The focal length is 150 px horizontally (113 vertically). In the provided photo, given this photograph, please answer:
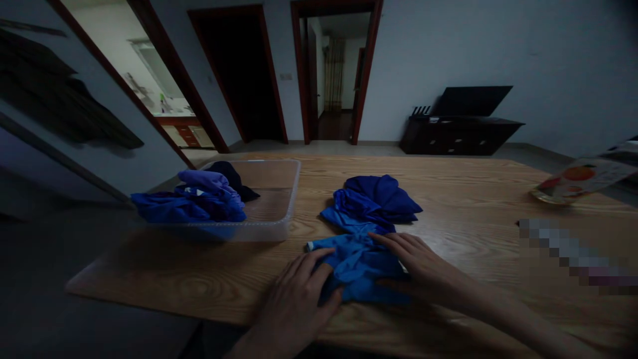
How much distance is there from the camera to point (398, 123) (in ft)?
7.51

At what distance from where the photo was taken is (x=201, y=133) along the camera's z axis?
265.6 centimetres

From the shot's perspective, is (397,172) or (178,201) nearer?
(178,201)

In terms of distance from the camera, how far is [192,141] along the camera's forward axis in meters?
2.95

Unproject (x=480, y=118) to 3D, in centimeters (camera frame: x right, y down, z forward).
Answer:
(208.5, -100.8, 192.5)

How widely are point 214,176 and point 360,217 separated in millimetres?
378

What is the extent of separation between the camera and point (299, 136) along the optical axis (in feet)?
8.84

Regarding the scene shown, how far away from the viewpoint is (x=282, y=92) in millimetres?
2228

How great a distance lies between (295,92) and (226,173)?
235.9 cm

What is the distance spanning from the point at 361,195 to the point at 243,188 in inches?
15.35

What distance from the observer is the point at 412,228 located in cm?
39.9

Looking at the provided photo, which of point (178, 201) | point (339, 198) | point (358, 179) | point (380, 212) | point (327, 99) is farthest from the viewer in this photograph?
point (327, 99)

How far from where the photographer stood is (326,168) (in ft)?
2.28

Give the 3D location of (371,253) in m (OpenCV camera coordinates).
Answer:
(0.102, 0.183, 0.279)

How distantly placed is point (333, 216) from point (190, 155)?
144.78 inches

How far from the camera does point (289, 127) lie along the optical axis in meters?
2.61

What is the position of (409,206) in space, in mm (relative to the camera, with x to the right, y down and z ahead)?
(246, 97, 402)

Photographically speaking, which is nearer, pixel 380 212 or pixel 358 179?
pixel 380 212

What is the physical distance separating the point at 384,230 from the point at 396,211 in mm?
70

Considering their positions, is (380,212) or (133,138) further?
(133,138)

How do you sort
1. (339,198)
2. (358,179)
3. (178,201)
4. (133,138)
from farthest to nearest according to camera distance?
(133,138), (358,179), (339,198), (178,201)

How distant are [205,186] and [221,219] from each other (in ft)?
0.35

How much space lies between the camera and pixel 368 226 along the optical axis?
0.38 m
